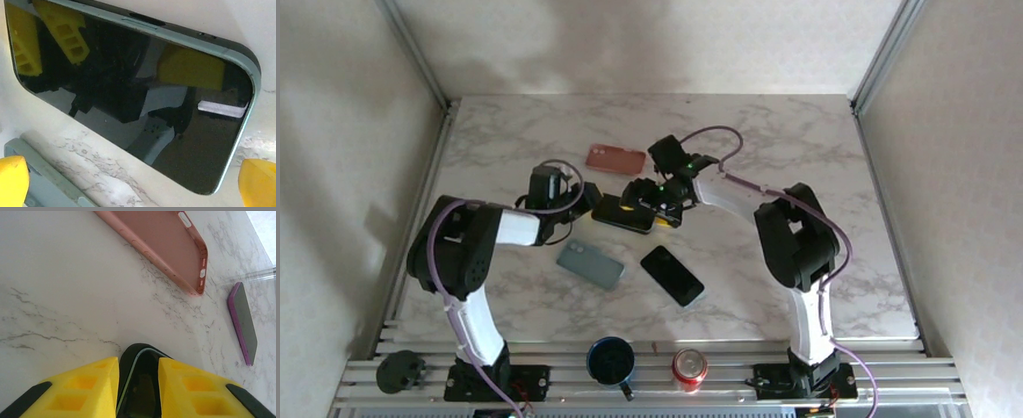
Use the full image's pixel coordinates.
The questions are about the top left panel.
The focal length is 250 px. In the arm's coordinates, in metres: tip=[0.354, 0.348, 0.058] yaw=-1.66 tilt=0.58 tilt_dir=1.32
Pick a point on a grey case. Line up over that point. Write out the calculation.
Grey case: at (56, 202)
Going straight down, the gripper lands at: (169, 133)
Gap right in the image ≈ -0.109 m
Gap up in the image ≈ -0.117 m
Image right, in the arm's axes = (cos(yaw), sin(yaw)) = (cos(-1.66), sin(-1.66)) = (-0.089, -0.996)
Image up, in the arm's axes = (-sin(yaw), cos(yaw)) = (0.996, -0.089)
Move = gap right × image right + gap up × image up = -0.109 × (-0.089, -0.996) + (-0.117) × (0.996, -0.089) = (-0.107, 0.119) m
Target = tip + move = (0.354, 0.348) + (-0.107, 0.119) = (0.247, 0.467) m
Distance to move = √((-0.107)² + 0.119²) = 0.160 m
Lined up before moving (within 0.02 m)? 0.160 ≥ 0.02, so no
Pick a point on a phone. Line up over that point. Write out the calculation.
Phone: at (132, 104)
Going straight down, the gripper lands at: (169, 133)
Gap right in the image ≈ -0.020 m
Gap up in the image ≈ 0.010 m
Image right, in the arm's axes = (cos(yaw), sin(yaw)) = (cos(-1.66), sin(-1.66)) = (-0.089, -0.996)
Image up, in the arm's axes = (-sin(yaw), cos(yaw)) = (0.996, -0.089)
Move = gap right × image right + gap up × image up = -0.020 × (-0.089, -0.996) + 0.010 × (0.996, -0.089) = (0.012, 0.019) m
Target = tip + move = (0.354, 0.348) + (0.012, 0.019) = (0.366, 0.367) m
Distance to move = √(0.012² + 0.019²) = 0.022 m
Lined up before moving (within 0.02 m)? 0.022 ≥ 0.02, so no
